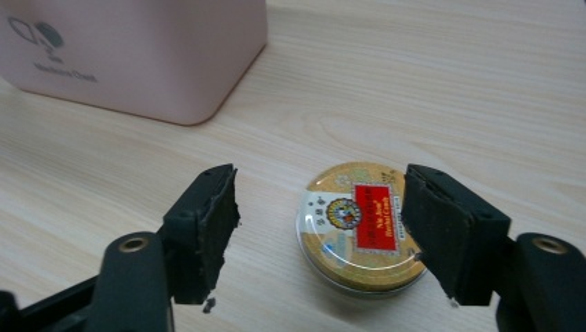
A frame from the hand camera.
Input: Is the distance from the camera to the surface at <382, 79> smaller than the distance from the camera to the surface at <144, 18>? True or false?
Output: false
Input: How long would a straight line from the surface at <516, 187> to the surface at <144, 18> be (inches)? No need to be exact. Just the number.
Output: 9
Input: What's the front-to-back distance from the surface at <471, 219> to the surface at <516, 187>, relative to the camera (inches)? No need to be exact. Just the number.
Output: 5
Input: What is the distance between the camera and the surface at <375, 235> (inches)? No need to be exact. Just the number.
Output: 6
Input: What's the range from the camera to the surface at <242, 299> (inches)? No need to be exact. Just the number.
Output: 6
Input: Range to the surface at <279, 241> (inches)? No need to be exact. Just the number.
Output: 7
